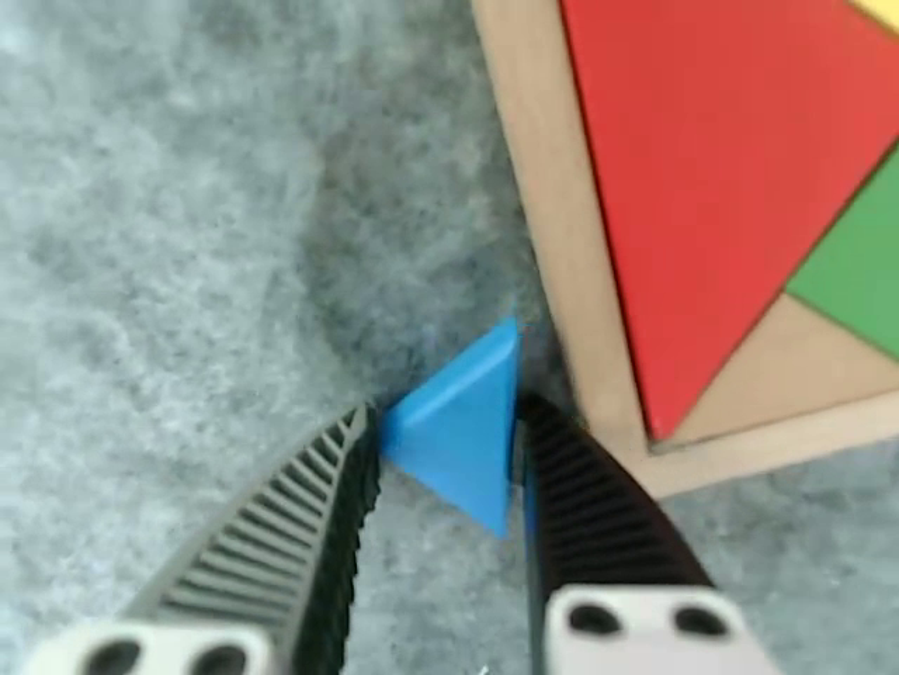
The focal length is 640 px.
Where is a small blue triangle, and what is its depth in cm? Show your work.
Position in the image: (457, 423)
Opposite edges: (383, 420), (513, 427)
Apparent span = sqrt((513 - 383)^2 + (427 - 420)^2) = 130 px
True span: about 2.5 cm
Distance = focal length * true span / apparent span = 640 * 2.5 / 130 = 12.3 cm
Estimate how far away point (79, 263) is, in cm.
10.9
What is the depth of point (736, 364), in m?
0.113
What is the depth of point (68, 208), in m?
0.104
